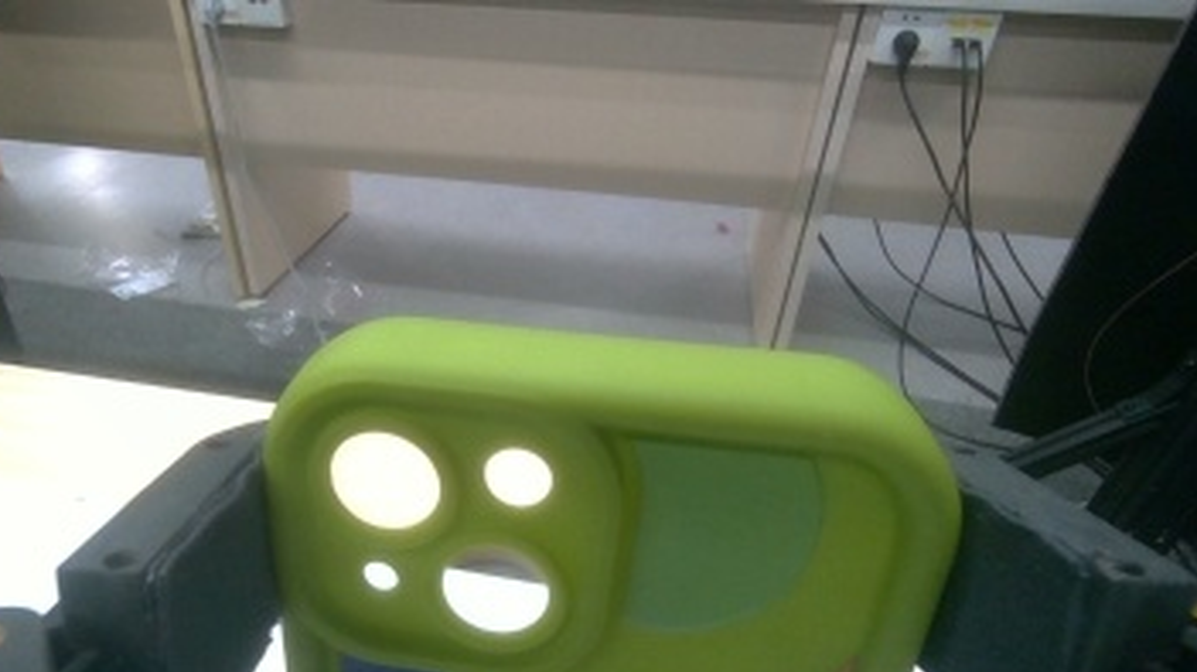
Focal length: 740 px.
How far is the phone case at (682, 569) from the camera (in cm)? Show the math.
Real size ≈ 7.5 cm
Opposite edges: (277, 569), (946, 569)
Size in the image = 946 - 277 = 669 px
Distance from the camera = focal length × real size / size in the image = 740 × 7.5 / 669 = 8.3 cm
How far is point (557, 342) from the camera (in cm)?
8.3
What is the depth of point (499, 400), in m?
0.078
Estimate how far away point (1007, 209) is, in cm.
128.9
